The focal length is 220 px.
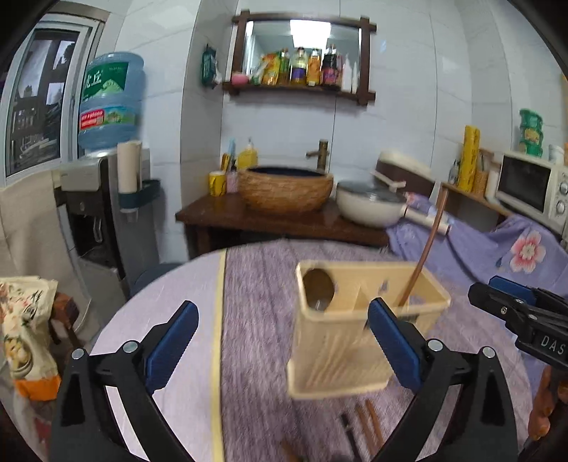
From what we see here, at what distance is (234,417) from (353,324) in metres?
0.17

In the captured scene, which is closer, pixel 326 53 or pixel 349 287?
pixel 349 287

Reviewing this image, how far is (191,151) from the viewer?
79.8cm

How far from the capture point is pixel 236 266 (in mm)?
448

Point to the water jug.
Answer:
(109,99)

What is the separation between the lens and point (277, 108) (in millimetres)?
969

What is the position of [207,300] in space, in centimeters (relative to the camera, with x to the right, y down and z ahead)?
(-13.4, 10.7, 35.4)

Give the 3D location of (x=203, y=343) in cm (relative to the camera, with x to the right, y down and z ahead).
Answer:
(-11.5, 14.9, 26.9)

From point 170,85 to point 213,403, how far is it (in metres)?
0.95

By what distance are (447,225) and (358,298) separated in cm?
61.1

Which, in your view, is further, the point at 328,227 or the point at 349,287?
the point at 328,227

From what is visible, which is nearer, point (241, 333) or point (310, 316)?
point (310, 316)

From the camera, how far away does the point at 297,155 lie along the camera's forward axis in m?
1.06

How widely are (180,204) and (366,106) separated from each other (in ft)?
3.32

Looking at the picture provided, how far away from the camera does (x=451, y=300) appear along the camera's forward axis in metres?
0.37

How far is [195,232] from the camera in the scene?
90.1 cm

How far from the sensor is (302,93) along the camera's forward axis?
0.92 metres

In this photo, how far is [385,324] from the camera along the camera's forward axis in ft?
0.28
